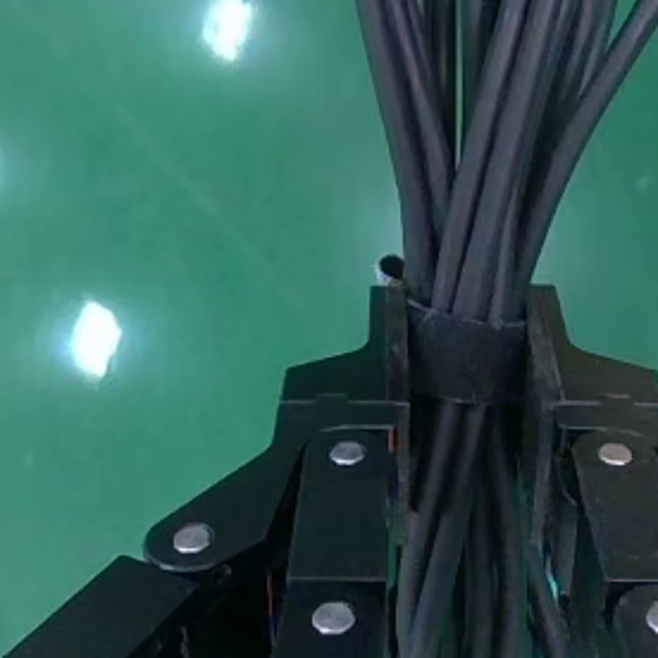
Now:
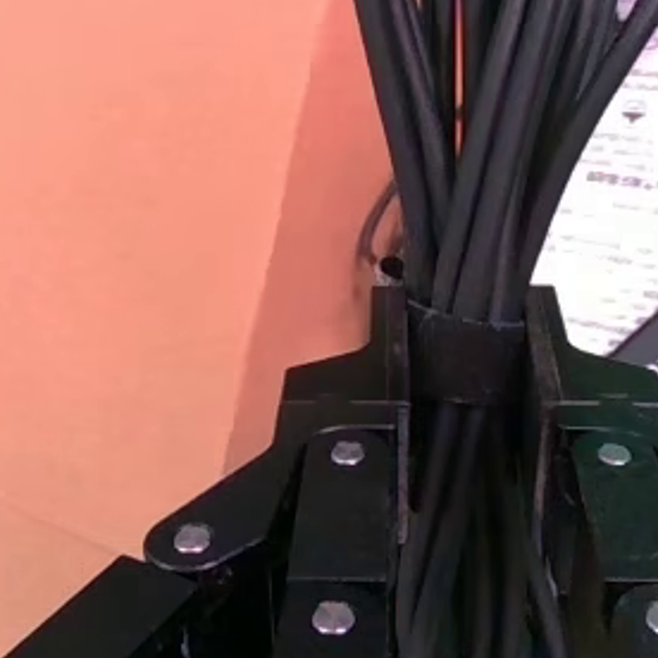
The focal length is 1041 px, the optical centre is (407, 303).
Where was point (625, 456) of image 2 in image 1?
on the gripper
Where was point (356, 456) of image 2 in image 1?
on the gripper
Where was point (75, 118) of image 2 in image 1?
out of view
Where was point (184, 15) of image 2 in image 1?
out of view
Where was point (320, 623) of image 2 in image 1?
on the gripper
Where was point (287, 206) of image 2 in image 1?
out of view
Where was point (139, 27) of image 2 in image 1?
out of view
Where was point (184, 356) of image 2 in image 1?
out of view
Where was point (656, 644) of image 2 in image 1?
on the gripper
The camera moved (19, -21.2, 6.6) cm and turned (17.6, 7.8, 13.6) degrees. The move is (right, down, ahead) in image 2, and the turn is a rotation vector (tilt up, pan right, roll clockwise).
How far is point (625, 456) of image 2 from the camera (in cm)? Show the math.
Match in image 1: it moves with the camera, so can't triangulate
Depth by eye ≈ 12.1 cm
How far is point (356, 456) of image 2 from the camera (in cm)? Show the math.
Match in image 1: it moves with the camera, so can't triangulate
Depth by eye ≈ 12.1 cm
